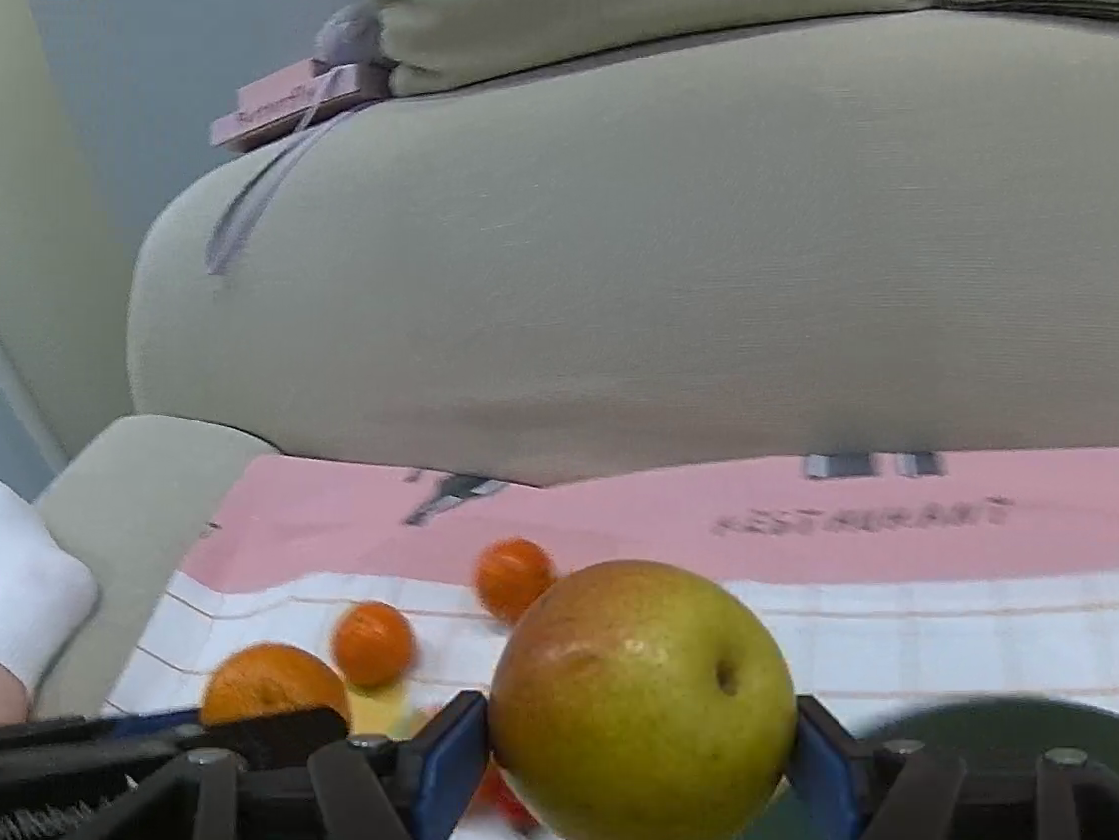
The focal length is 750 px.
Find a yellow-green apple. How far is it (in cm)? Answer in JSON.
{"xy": [641, 699], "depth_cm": 11.8}
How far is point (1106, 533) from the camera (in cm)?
35.0
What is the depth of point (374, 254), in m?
0.51
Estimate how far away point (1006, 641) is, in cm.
32.4
